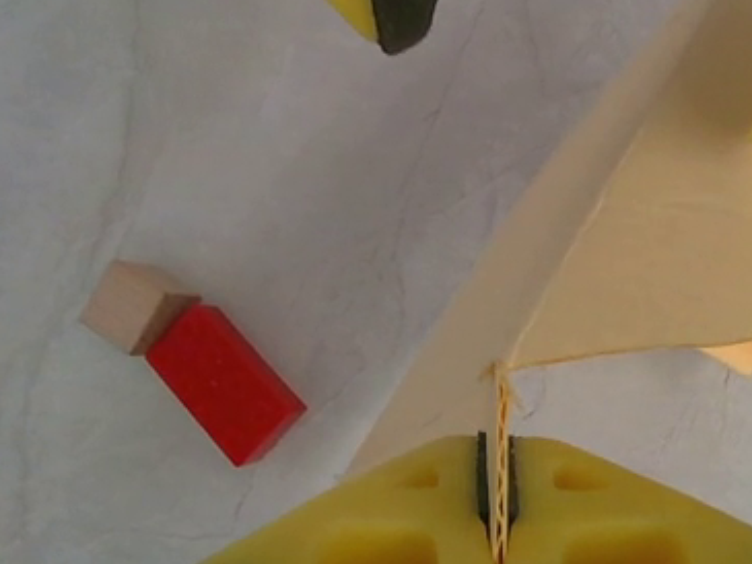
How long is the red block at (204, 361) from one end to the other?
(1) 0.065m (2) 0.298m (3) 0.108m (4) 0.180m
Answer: (1) 0.065m
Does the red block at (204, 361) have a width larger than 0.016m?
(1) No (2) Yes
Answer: (2) Yes
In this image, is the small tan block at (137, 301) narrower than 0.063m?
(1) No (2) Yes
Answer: (2) Yes
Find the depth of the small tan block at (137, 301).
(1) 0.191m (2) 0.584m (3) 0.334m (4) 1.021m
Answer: (3) 0.334m
